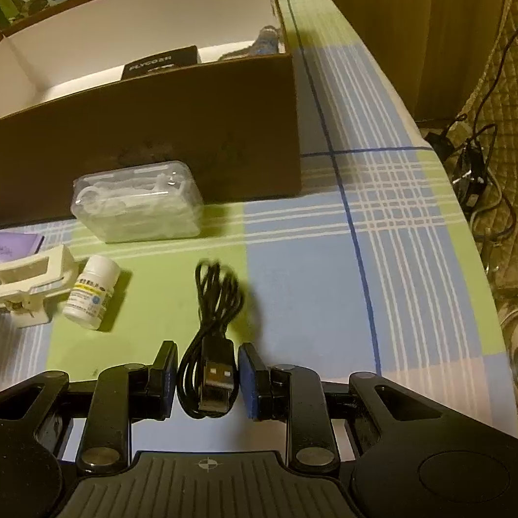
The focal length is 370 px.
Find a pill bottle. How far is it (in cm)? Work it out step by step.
Location: (91, 292)
Endpoints: (78, 324), (109, 258)
Apparent size = √((109 - 78)² + (324 - 258)²) = 73 px
Actual size ≈ 5.1 cm
Depth = focal length × actual size / apparent size = 370 × 5.1 / 73 = 25.8 cm
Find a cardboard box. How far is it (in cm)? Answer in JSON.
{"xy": [120, 140], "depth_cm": 22.1}
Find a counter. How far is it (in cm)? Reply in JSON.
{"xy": [378, 238], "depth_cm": 23.2}
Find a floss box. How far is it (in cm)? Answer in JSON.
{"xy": [138, 201], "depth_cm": 24.0}
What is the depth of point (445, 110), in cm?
71.8
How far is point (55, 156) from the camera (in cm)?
23.5
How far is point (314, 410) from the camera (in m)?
0.073
